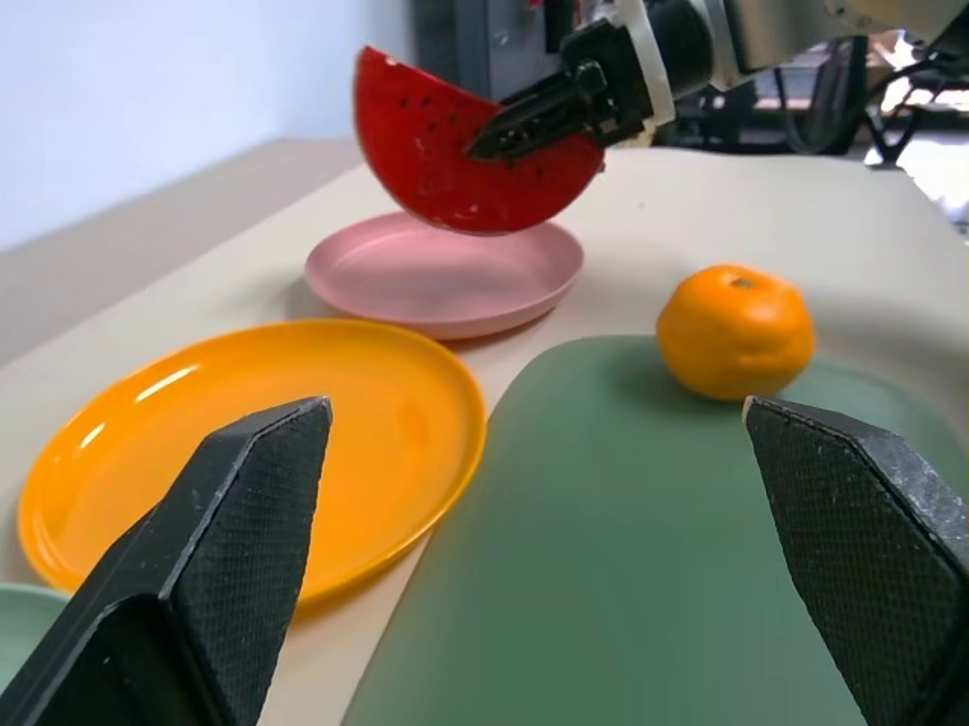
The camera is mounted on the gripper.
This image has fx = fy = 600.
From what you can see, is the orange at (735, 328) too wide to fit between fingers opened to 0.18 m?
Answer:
no
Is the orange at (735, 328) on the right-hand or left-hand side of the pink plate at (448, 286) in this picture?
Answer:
right
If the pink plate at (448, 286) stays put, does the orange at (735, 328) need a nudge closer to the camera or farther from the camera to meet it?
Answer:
farther
